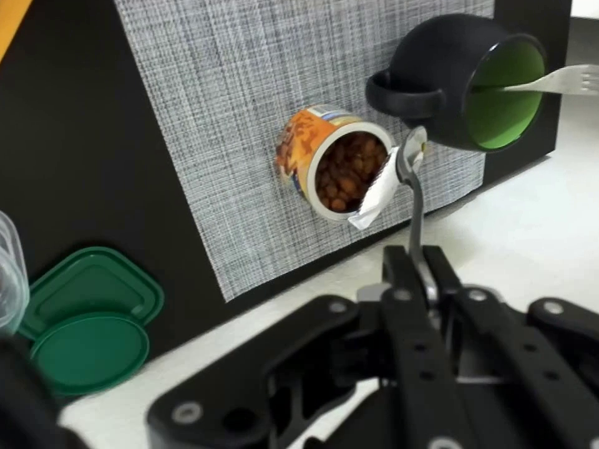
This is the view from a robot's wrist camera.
Prompt: What distance is point (x=218, y=302) from the camera at? Answer in centimeters. Just the number.
Response: 43.2

Prompt: From the camera, how far is point (x=103, y=24)? Answer in centimeters. Just the number.
Response: 29.5

Prompt: How far are point (x=429, y=342) and point (x=415, y=298) from each other? Answer in centimeters. Just the number.
Response: 2.8

Prompt: Which sits closer to the camera, point (x=354, y=217) or point (x=415, y=298), in this frame?
Response: point (x=415, y=298)

Prompt: depth from camera for point (x=576, y=299)
Answer in centimeters. Just the number.
Response: 39.0

Prompt: How far is point (x=103, y=24) away from point (x=354, y=217)? Answer in centimeters. Just the number.
Response: 21.8

